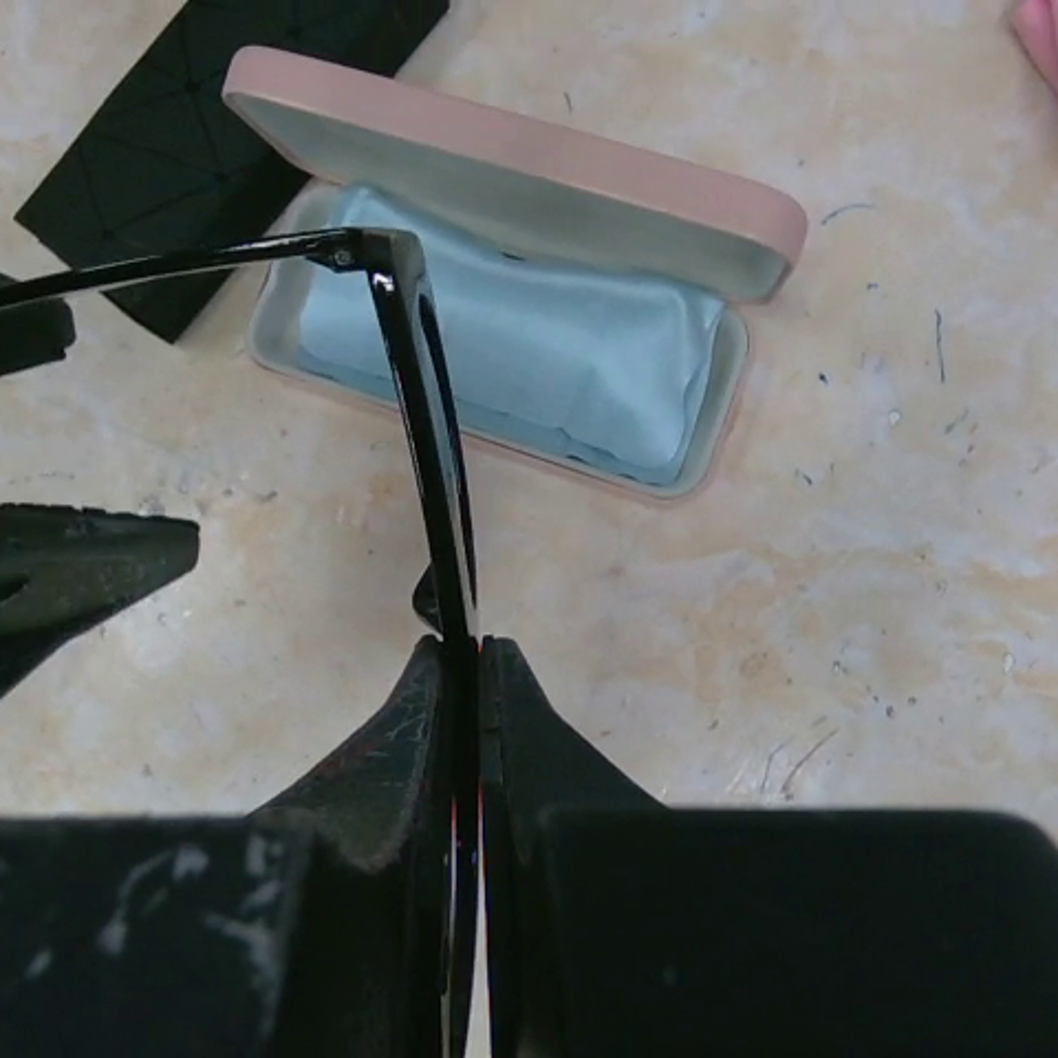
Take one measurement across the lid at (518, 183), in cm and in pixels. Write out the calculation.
True size ≈ 15.9 cm
Opposite edges: (228, 102), (795, 262)
Apparent size = √((795 - 228)² + (262 - 102)²) = 589 px
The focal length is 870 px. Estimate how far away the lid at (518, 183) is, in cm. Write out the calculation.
Depth = focal length × true size / apparent size = 870 × 15.9 / 589 = 23.5 cm
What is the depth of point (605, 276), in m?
0.270
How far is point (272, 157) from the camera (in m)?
0.283
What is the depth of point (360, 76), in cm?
22.1
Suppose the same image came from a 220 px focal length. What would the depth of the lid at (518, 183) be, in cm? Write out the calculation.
Depth = focal length × true size / apparent size = 220 × 15.9 / 589 = 5.9 cm
